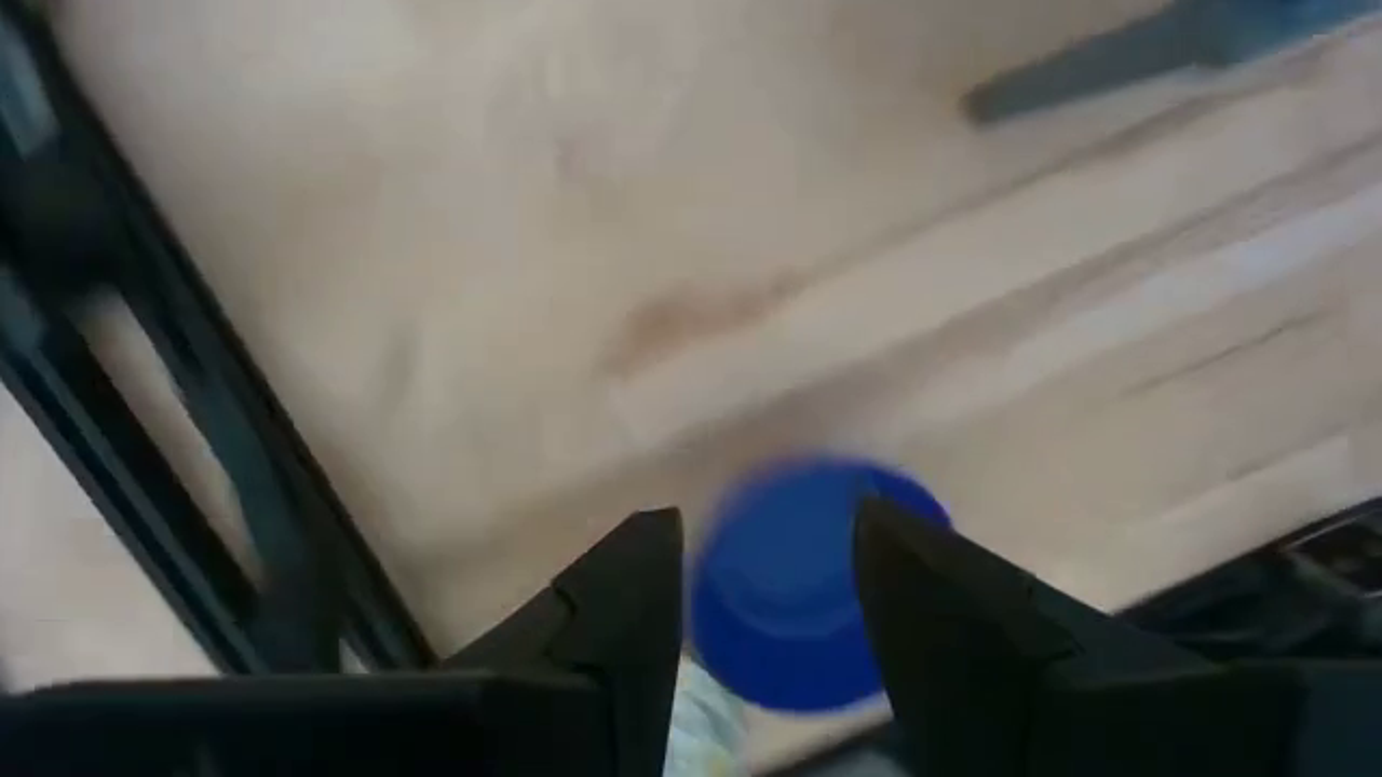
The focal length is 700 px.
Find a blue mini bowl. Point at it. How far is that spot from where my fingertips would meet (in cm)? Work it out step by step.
Where the fingertips would meet: at (761, 517), depth ≈ 11.0 cm
Blue mini bowl: at (780, 637), depth ≈ 33.2 cm
Ahead = object depth − fingertip depth = 33.2 − 11.0 = 22.2 cm
Right of the fingertips ≈ 3.0 cm
Down from the fingertips ≈ 9.6 cm
Total distance = √(ahead² + right² + down²) = √(22.2² + 3.0² + 9.6²) = 24.4 cm
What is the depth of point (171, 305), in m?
0.255
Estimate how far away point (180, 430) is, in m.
0.268
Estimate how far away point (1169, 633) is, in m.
0.370
